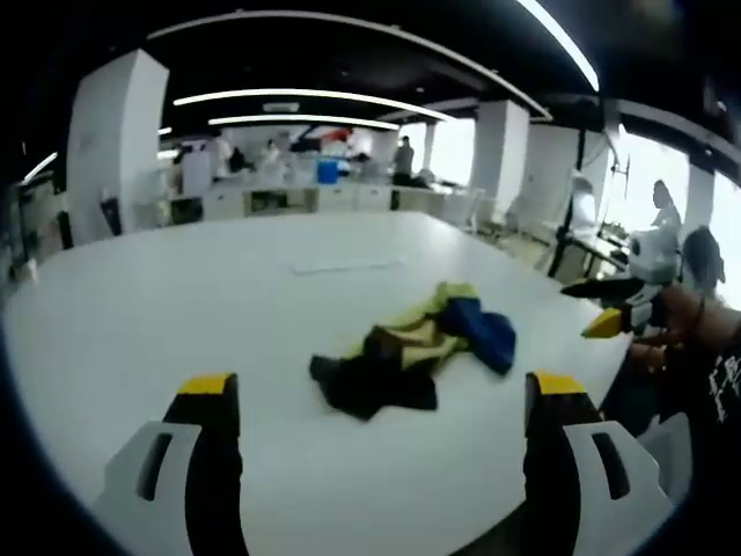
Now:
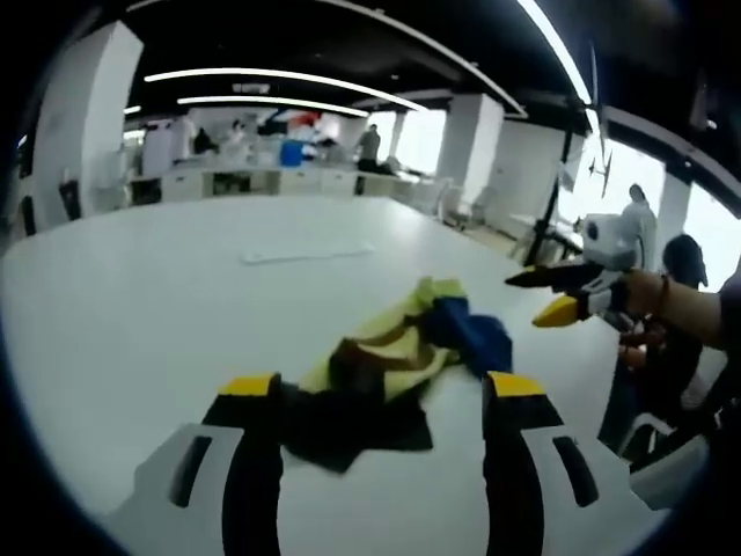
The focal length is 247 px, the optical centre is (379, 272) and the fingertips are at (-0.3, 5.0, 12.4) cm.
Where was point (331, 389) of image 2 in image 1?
[361, 356]
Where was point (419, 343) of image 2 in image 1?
[434, 332]
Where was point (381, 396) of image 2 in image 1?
[399, 363]
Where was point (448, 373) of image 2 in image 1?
[457, 357]
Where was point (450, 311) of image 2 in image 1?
[462, 309]
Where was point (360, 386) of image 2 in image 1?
[383, 354]
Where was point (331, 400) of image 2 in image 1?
[360, 364]
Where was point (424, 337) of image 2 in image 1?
[439, 328]
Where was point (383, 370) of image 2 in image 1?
[402, 345]
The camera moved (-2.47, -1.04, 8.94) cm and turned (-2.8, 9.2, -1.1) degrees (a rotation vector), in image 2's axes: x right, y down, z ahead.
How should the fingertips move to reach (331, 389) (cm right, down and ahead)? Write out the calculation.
Match in image 1: (361, 356)
Lens distortion: too large to triangulate
Depth ≈ 18.7 cm
Right of the camera ≈ -4.0 cm
Down from the camera ≈ 9.8 cm
Offset = (right, down, depth) - fingertips = (-4.0, 9.8, 18.7) - (-0.3, 5.0, 12.4) = (-3.7, 4.8, 6.3) cm
Between the fingers? no
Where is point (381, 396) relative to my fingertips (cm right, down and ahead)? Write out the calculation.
Match in image 1: (399, 363)
Lens distortion: too large to triangulate
Depth ≈ 18.7 cm
Right of the camera ≈ 0.2 cm
Down from the camera ≈ 10.4 cm
Offset = (right, down, depth) - fingertips = (0.2, 10.4, 18.7) - (-0.3, 5.0, 12.4) = (0.5, 5.4, 6.3) cm
Between the fingers? no
